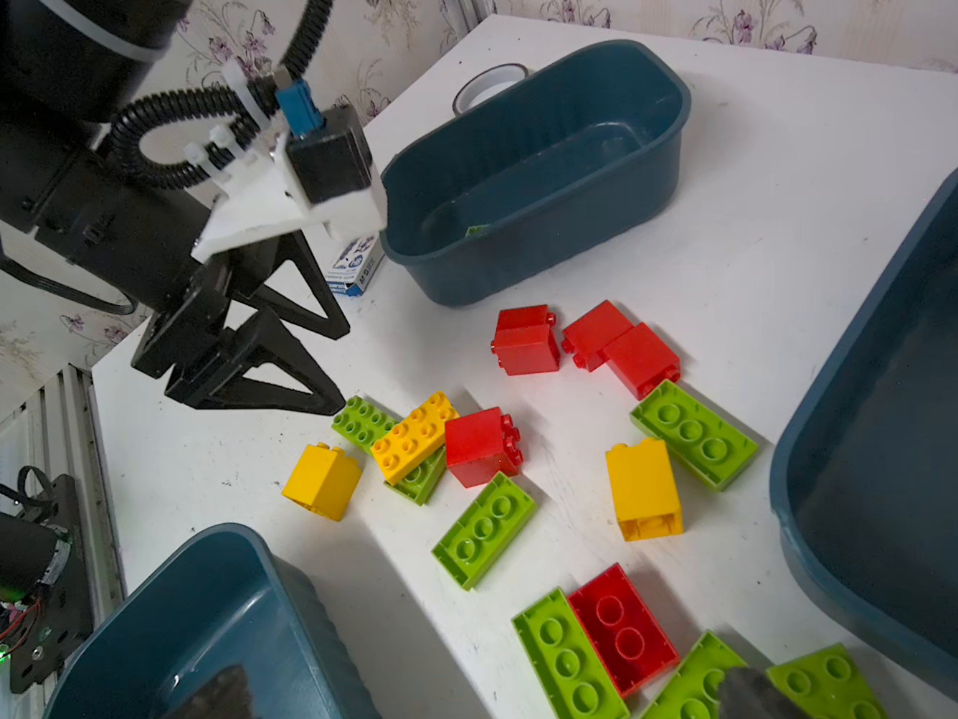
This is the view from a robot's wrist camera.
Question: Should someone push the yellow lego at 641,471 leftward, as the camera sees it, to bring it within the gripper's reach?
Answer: yes

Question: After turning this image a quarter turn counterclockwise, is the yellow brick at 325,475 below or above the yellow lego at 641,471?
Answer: below

